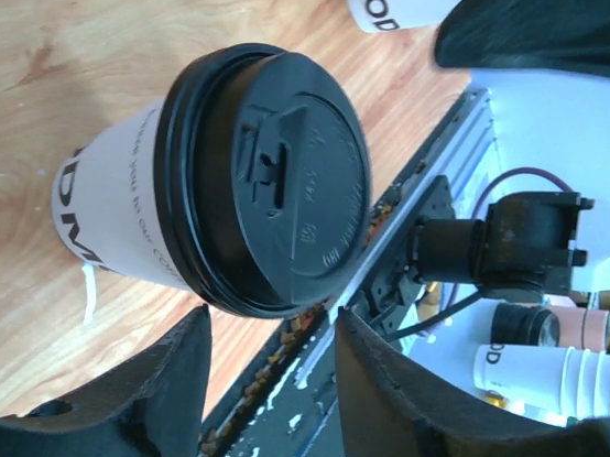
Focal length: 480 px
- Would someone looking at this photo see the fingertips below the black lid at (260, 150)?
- Yes.
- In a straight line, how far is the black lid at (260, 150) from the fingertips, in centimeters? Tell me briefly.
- I'd put it at 5.2 cm.
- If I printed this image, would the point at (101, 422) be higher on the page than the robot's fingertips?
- No.
